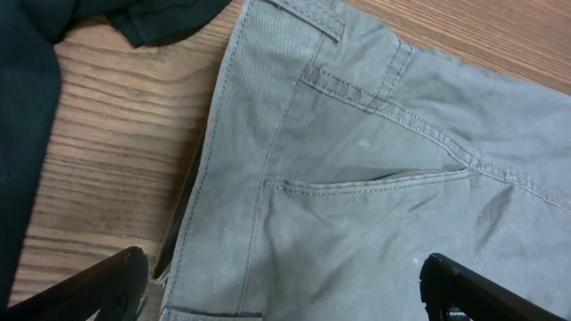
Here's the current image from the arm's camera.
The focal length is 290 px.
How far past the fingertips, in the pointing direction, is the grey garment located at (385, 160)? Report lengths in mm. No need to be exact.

Something like 132 mm.

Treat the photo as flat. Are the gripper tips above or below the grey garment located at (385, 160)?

In the photo, the gripper tips are below the grey garment located at (385, 160).

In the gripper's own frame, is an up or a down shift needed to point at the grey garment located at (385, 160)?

The gripper should go down.

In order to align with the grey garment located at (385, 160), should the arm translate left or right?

It's right for the grey garment located at (385, 160).

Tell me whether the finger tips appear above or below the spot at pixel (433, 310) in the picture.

The finger tips appear above the spot at pixel (433, 310) in the picture.

